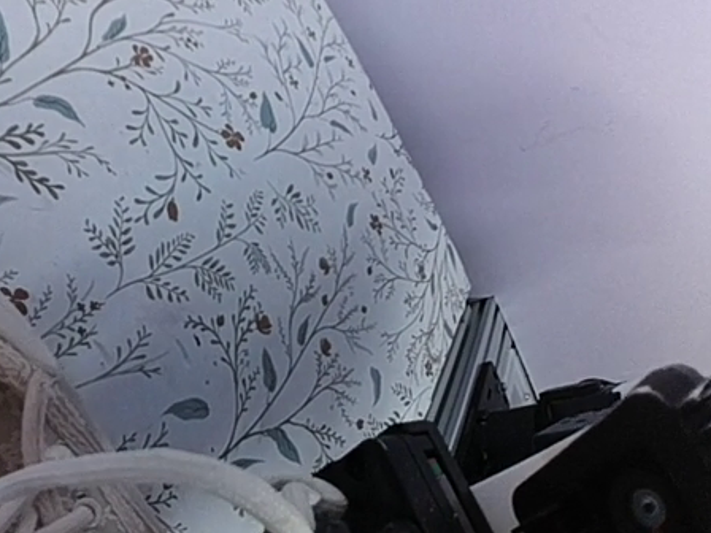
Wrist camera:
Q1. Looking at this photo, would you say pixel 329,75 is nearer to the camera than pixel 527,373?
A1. yes

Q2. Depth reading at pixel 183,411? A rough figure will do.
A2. ~9 inches

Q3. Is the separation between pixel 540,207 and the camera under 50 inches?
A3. yes

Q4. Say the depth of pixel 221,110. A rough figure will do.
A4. ~12 inches

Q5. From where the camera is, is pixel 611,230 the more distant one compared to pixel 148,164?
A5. yes

